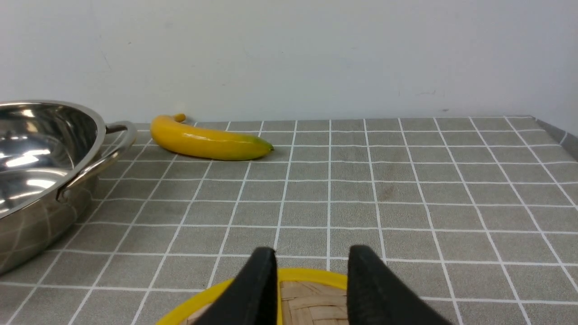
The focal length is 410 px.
1. Estimate the true distance between the surface at (x=255, y=86) and the surface at (x=259, y=17). Tell me briefly.
Best guess: 3.6 inches.
2. Estimate the true distance between the surface at (x=74, y=229) and the surface at (x=503, y=119). Tell me briefly.
Best guess: 21.0 inches.
3. Estimate the true distance between the surface at (x=360, y=114) and the surface at (x=100, y=122). Tell me briefly.
Best guess: 13.2 inches.
4. Which one is deeper in the image, the surface at (x=74, y=229) or the surface at (x=56, y=127)? Tell me briefly.
That's the surface at (x=56, y=127).
5. Depth order question: does the surface at (x=503, y=119) come after the surface at (x=100, y=122) going away from the camera?
Yes
